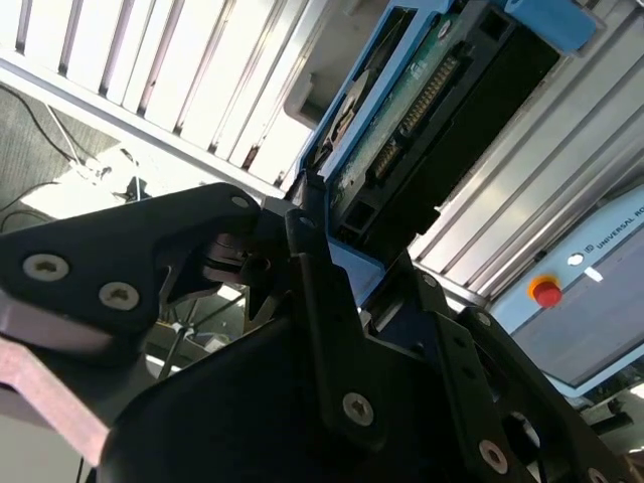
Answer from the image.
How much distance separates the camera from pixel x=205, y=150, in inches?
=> It's roughly 17.1 inches from the lens.
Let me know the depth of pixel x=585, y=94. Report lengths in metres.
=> Somewhere near 0.395 metres.
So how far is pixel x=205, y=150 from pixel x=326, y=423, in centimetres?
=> ~41.3 centimetres
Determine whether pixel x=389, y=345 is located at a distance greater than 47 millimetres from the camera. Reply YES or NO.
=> YES
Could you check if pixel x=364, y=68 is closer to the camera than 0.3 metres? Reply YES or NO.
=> YES
